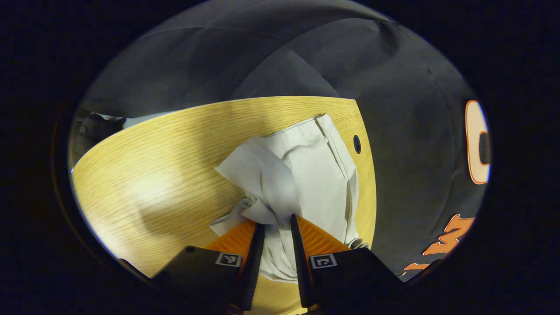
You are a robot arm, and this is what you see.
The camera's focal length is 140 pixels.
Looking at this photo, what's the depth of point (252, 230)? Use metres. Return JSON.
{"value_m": 0.093}
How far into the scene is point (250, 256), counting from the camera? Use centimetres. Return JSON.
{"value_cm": 5.9}
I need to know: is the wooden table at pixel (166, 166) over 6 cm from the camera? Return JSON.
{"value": true}
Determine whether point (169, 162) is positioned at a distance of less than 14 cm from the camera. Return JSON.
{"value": true}
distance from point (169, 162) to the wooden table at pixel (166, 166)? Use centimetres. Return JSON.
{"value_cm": 0.5}
